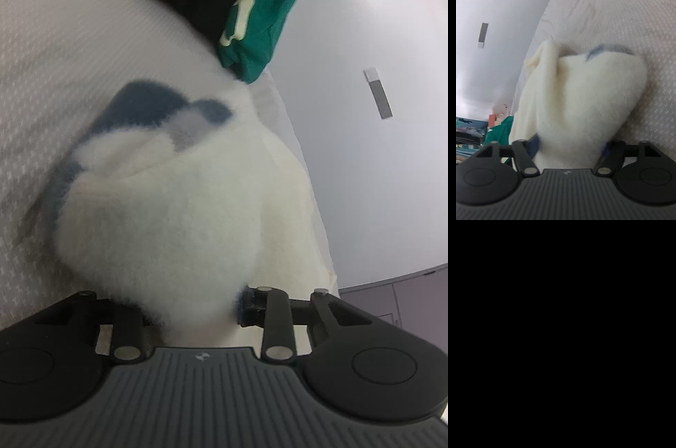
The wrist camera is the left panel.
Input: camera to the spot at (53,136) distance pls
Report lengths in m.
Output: approx. 0.114 metres
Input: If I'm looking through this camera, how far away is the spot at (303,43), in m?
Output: approx. 1.276 metres
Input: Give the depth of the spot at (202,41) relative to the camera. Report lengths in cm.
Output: approx. 34.5 centimetres
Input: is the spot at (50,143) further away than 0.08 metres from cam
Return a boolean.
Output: true
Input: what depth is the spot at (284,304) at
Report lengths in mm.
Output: approx. 94 millimetres
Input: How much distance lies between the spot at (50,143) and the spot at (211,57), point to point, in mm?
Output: approx. 348 millimetres
